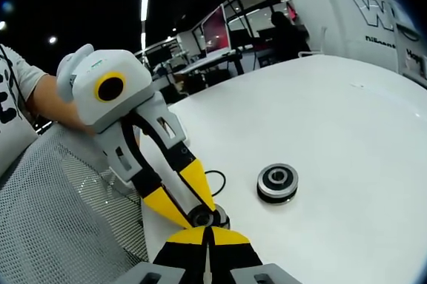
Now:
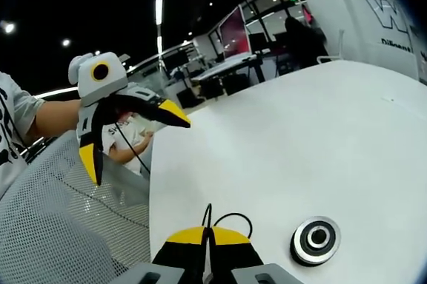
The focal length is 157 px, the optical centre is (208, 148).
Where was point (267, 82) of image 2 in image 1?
[246, 74]
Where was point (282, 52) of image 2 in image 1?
[265, 48]
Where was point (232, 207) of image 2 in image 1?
[209, 166]
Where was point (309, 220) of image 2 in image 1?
[270, 166]
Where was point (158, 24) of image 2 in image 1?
[142, 20]
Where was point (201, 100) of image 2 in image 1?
[183, 96]
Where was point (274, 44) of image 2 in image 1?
[257, 40]
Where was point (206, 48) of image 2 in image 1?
[189, 44]
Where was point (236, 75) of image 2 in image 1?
[218, 70]
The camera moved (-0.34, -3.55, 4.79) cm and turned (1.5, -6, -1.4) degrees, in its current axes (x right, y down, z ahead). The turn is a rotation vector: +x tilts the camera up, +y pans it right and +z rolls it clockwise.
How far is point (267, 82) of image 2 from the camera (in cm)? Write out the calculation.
Match in image 1: (246, 74)
Lens distortion: too large to triangulate
Estimated depth ≈ 53.4 cm
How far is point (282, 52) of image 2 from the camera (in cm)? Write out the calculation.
Match in image 1: (265, 48)
Lens distortion: too large to triangulate
Estimated depth ≈ 156.2 cm
